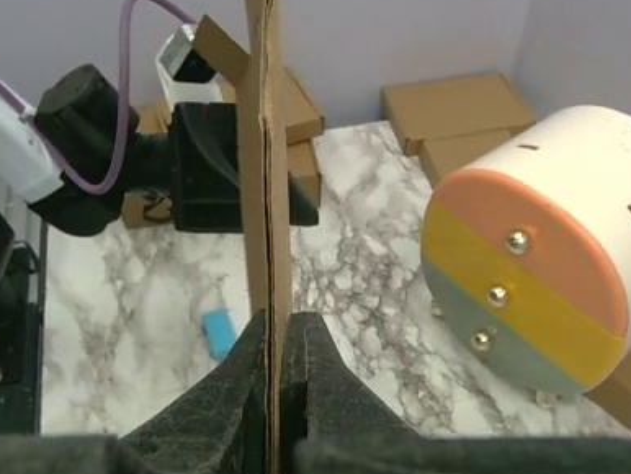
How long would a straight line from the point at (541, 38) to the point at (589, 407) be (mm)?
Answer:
560
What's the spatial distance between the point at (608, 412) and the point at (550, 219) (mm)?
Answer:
273
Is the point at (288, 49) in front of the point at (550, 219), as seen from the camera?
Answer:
no
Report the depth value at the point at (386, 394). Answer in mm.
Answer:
692
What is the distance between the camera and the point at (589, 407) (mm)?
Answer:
681
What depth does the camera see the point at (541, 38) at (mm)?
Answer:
964
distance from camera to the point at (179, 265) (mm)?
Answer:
815
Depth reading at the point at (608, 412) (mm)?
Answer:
675
